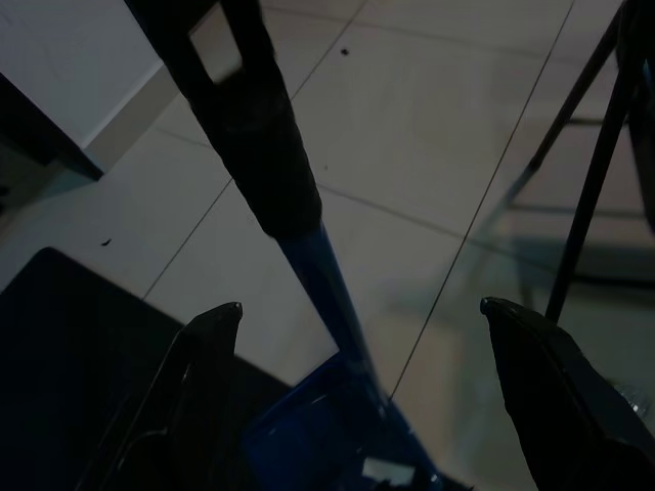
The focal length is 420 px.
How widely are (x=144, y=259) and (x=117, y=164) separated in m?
0.341

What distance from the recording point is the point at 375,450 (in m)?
0.694

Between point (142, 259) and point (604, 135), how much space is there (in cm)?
91.0

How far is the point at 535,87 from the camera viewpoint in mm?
937

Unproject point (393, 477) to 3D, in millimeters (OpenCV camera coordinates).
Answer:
(110, 370, 667)

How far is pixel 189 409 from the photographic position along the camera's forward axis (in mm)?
72

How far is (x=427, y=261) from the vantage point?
829 millimetres

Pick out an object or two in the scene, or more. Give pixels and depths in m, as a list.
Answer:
- handle (262, 154): 0.101 m

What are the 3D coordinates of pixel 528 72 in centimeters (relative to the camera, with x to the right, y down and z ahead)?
(47.4, -40.5, 96.0)

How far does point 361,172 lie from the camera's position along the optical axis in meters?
0.945

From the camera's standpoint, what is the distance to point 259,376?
0.799m

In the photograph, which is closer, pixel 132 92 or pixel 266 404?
pixel 266 404

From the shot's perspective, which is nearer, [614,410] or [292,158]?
[614,410]

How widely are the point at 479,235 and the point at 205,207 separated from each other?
62.3 cm

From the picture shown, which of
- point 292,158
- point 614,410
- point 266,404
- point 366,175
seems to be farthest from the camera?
point 366,175

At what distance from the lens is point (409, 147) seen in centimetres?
94.5

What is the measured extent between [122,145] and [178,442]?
1.230m

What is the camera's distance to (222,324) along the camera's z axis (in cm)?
9.5
